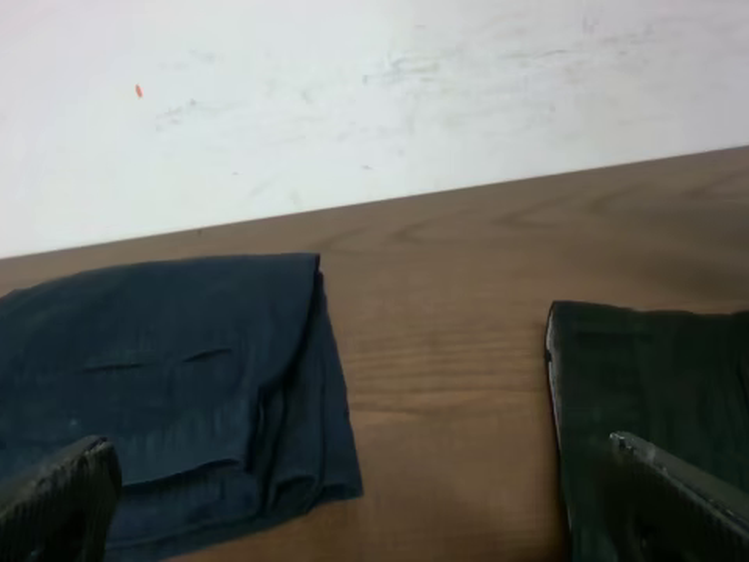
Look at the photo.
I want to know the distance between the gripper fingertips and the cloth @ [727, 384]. Something like 0.285 m.
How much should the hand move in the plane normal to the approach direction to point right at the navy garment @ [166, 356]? To line the gripper up with the navy garment @ [166, 356] in its own frame, it should move 0.122 m left and 0.111 m down.
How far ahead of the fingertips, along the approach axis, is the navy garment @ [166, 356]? Approximately 0.194 m.
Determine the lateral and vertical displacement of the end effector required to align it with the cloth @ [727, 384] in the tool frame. The in-plane displacement from the gripper axis to the cloth @ [727, 384] amounts to 0.210 m right and 0.107 m down.
